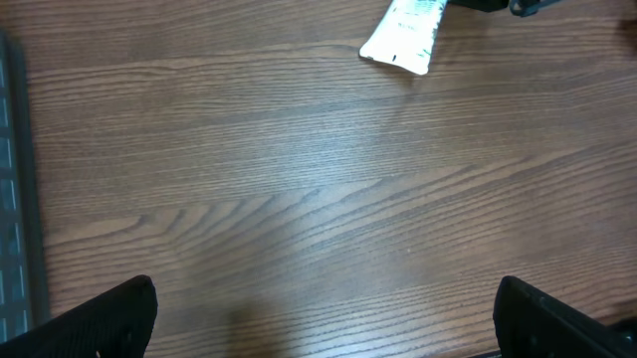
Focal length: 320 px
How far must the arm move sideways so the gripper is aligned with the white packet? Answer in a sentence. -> Seen from the wrist camera, the white packet is offset from the fingertips by 3.5 inches right.
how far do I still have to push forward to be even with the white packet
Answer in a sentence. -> The gripper's remaining advance to be level with the white packet is 12.5 inches.
